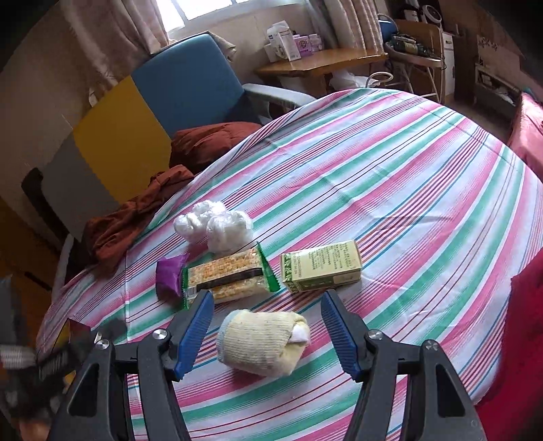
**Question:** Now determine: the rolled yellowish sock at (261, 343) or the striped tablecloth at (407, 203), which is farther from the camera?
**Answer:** the striped tablecloth

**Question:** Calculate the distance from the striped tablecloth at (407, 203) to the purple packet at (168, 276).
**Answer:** 308 millimeters

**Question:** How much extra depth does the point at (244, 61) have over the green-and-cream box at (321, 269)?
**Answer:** 673 millimeters

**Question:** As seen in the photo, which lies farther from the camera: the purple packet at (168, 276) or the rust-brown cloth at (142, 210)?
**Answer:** the rust-brown cloth

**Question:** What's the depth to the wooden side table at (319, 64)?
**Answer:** 592 millimeters

